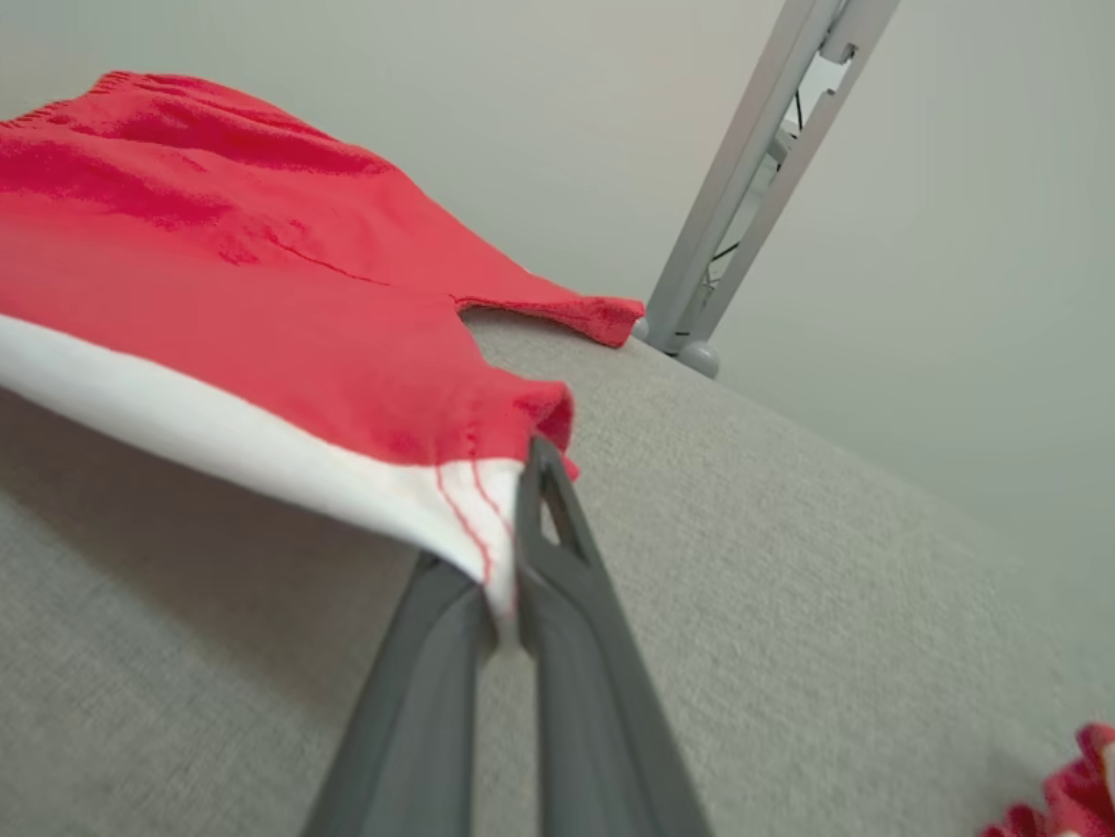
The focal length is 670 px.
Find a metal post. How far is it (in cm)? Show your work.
Location: (788, 102)
Opposite edges: (752, 74), (835, 115)
Apparent size = √((835 − 752)² + (115 − 74)²) = 93 px
Actual size ≈ 7.1 cm
Distance from the camera = focal length × actual size / apparent size = 670 × 7.1 / 93 = 51.2 cm
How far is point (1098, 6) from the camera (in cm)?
41.3
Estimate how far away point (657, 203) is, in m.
0.604
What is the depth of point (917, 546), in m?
0.284
